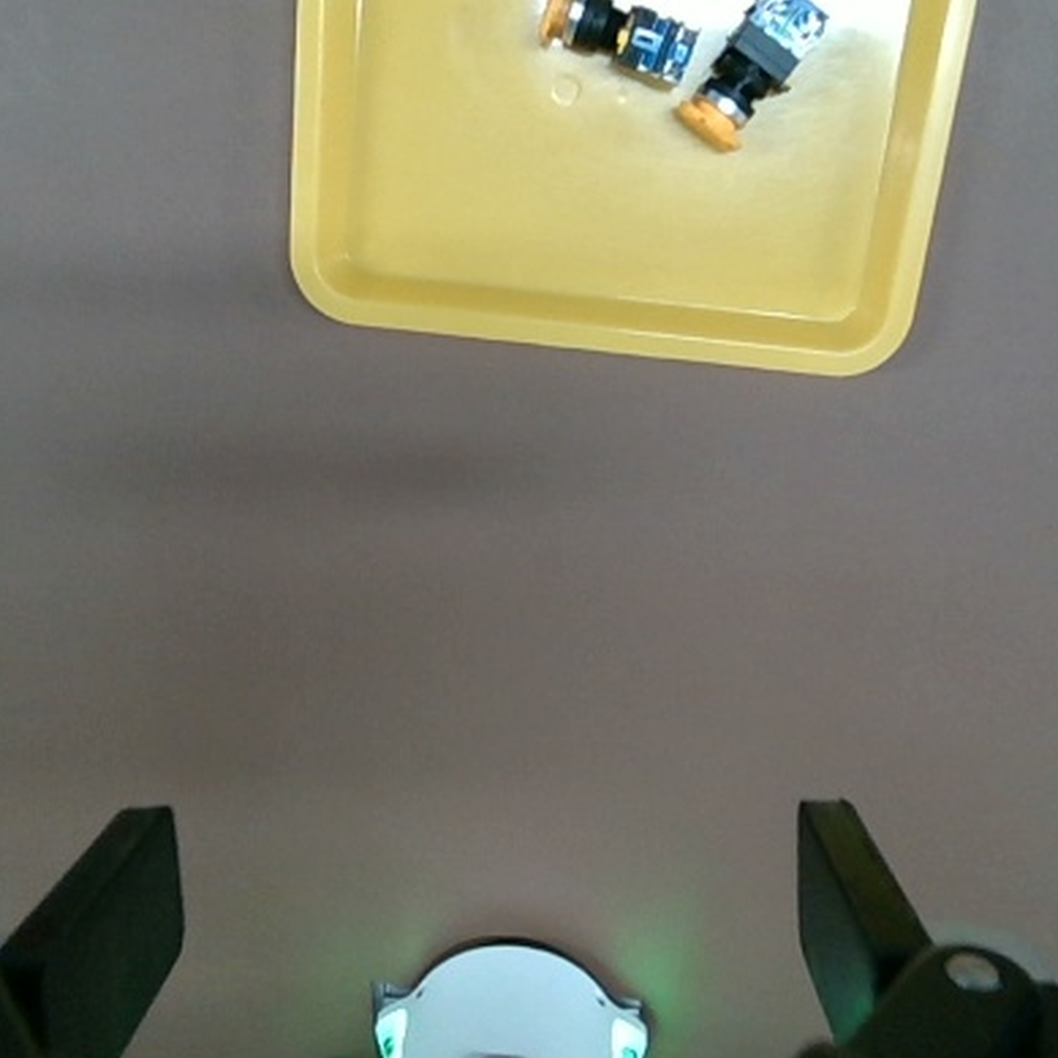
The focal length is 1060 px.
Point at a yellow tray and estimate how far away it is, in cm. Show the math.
Position in the image: (363, 110)
Opposite edges: (295, 41), (952, 112)
Size in pixels = sqrt((952 - 295)^2 + (112 - 41)^2) = 661 px
Physical size ≈ 33.1 cm
Distance from the camera = focal length * physical size / size in pixels = 1060 * 33.1 / 661 = 53.1 cm
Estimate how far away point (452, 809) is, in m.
0.683
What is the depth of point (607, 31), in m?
0.520
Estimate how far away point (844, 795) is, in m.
0.669
